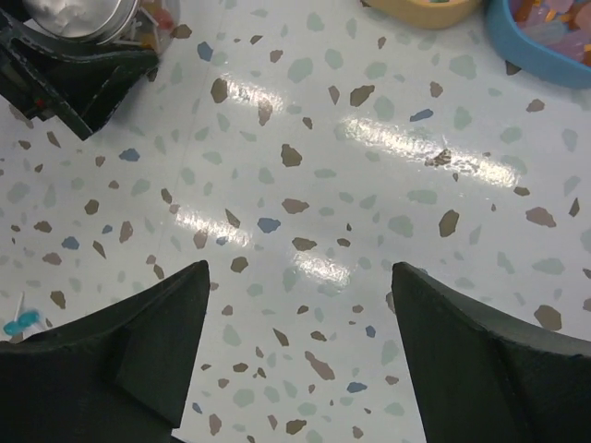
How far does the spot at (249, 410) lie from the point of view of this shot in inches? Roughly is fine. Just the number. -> 12
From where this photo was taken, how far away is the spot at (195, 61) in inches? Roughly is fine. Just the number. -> 11
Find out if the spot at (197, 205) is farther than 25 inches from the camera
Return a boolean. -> false
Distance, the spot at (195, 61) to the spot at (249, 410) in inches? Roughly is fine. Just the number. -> 12
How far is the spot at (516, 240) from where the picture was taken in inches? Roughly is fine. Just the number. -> 10
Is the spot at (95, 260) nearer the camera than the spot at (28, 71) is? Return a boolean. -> false
